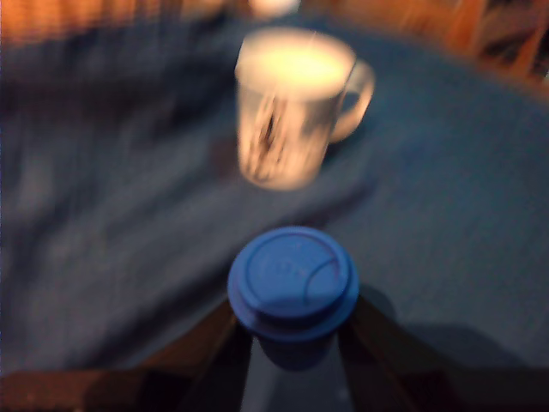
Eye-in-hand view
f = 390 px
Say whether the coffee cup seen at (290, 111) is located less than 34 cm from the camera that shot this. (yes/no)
yes
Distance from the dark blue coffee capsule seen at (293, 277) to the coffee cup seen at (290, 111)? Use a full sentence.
The actual distance between the coffee cup seen at (290, 111) and the dark blue coffee capsule seen at (293, 277) is close to 18.6 cm.
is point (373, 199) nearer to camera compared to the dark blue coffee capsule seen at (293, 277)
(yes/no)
no
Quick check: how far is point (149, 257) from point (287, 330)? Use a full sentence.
Measured point to point, point (149, 257) and point (287, 330) are 15.1 cm apart.
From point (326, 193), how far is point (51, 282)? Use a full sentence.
Measured point to point, point (326, 193) and point (51, 282) are 18.3 cm apart.
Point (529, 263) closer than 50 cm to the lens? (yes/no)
yes
